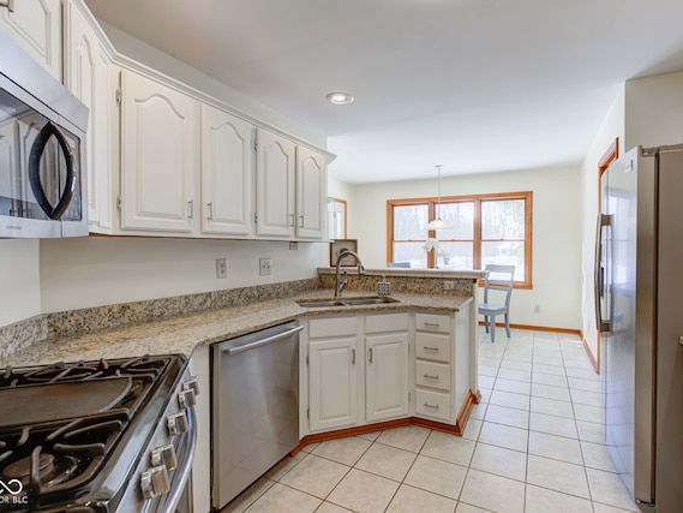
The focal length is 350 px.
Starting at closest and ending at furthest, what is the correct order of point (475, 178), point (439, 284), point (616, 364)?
1. point (616, 364)
2. point (439, 284)
3. point (475, 178)

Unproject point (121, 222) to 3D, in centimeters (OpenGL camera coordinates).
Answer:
(-98, 15, -162)

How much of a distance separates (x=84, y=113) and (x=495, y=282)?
16.5 feet

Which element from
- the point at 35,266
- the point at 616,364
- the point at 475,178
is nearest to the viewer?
the point at 35,266

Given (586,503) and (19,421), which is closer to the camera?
(19,421)

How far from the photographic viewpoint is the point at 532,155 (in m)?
4.29

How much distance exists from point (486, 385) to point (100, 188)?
3168 millimetres

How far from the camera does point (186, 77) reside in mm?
2227

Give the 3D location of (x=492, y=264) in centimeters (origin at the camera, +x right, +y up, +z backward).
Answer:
(230, -13, -524)

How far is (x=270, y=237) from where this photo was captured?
2.44m

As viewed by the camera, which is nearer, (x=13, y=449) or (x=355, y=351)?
(x=13, y=449)

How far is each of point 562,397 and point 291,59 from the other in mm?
3259

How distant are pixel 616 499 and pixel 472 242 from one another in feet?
14.1

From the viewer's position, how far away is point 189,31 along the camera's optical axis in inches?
73.6

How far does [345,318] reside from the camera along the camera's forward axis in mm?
2267

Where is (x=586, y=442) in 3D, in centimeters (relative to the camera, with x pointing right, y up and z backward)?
(156, -118, -217)

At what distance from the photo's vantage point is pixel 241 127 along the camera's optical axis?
7.24ft

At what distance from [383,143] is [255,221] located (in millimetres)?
2105

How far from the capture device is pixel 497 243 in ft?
17.9

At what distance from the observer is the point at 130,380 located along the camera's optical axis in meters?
1.07

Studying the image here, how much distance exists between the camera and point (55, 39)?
1.18 meters

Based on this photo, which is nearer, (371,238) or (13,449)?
(13,449)

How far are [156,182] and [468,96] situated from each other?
2206mm
